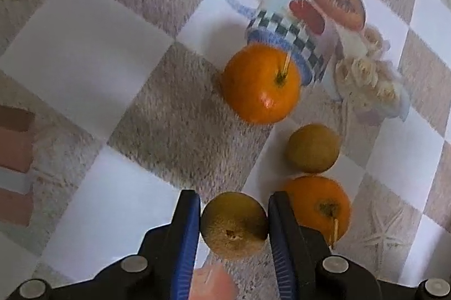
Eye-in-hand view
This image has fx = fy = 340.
what sideways direction should the small yellow fruit seen at [314, 146] move in to be centred in the image horizontally?
left
Estimate the width of the orange seen at [259, 82]: is it below 2.4 inches? Answer yes or no.
yes
Relative to the small yellow fruit seen at [314, 146], how far left/right, up/down and forward/back is the orange seen at [259, 82], using the camera's directions?
1.1 inches to the left; 1.2 inches up; 0.5 inches back
